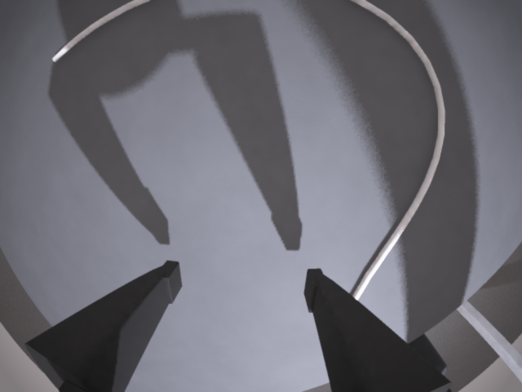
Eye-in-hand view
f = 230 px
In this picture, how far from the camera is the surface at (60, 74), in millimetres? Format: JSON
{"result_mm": 111}
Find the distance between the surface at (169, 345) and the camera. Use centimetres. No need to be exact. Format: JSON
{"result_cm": 17}
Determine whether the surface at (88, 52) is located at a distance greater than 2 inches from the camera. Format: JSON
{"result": true}
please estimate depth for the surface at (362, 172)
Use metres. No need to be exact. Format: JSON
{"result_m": 0.13}
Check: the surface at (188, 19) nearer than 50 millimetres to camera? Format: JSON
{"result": false}
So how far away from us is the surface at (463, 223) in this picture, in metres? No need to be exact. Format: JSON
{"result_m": 0.14}
